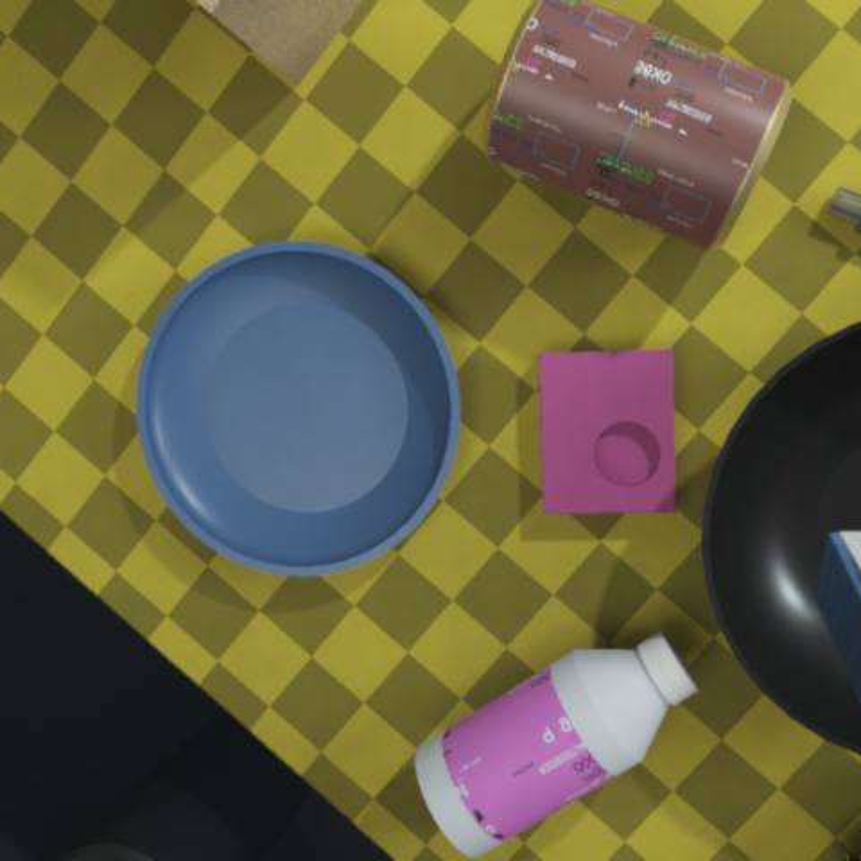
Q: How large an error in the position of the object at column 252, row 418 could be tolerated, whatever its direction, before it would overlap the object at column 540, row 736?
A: 3 inches
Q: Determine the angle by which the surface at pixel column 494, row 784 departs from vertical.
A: 82 deg
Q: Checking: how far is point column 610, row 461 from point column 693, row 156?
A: 6 inches
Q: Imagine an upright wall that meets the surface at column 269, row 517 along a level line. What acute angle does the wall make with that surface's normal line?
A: 20 deg
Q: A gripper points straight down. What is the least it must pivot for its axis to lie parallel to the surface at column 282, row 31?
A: 0 deg
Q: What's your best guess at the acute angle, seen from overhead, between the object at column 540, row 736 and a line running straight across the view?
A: 34 deg
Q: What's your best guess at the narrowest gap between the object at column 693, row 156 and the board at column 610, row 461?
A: 2 inches
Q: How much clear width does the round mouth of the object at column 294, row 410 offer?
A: 6 inches
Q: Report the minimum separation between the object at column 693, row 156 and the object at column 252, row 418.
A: 3 inches
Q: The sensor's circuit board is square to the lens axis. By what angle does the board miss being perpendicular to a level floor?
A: 79 deg
